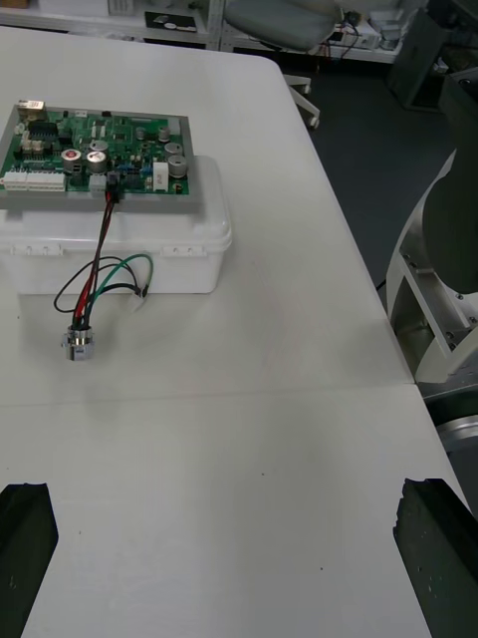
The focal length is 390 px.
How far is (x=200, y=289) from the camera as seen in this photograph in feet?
1.57

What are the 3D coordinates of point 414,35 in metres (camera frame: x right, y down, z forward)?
(1.144, -1.805, 2.467)

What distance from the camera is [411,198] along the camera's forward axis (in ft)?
6.50

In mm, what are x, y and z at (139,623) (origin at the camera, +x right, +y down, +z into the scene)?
(-73, 235, 296)

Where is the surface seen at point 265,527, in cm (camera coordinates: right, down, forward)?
(2.7, 19.0, 35.0)

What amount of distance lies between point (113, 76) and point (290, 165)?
0.44 metres

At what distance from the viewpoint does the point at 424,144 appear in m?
2.38

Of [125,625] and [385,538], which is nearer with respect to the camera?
[125,625]

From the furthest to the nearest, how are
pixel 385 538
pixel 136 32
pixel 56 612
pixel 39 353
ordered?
pixel 136 32
pixel 39 353
pixel 385 538
pixel 56 612

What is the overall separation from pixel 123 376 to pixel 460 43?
2963 mm

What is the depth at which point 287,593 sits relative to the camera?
0.32 m

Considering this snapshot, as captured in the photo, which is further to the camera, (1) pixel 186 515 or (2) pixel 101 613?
(1) pixel 186 515

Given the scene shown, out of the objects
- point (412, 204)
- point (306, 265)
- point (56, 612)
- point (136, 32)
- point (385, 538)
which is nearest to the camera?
point (56, 612)

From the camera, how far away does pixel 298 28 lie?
6.084 ft

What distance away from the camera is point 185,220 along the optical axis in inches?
15.89

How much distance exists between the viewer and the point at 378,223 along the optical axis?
5.946ft

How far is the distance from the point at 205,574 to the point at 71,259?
1.042ft

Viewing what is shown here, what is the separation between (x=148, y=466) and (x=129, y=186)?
0.871 ft

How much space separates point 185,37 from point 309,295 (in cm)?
253.9

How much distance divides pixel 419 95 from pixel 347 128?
2.311ft

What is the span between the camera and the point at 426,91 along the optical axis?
8.410 ft

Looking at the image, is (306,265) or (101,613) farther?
(306,265)

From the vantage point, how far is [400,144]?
2316mm
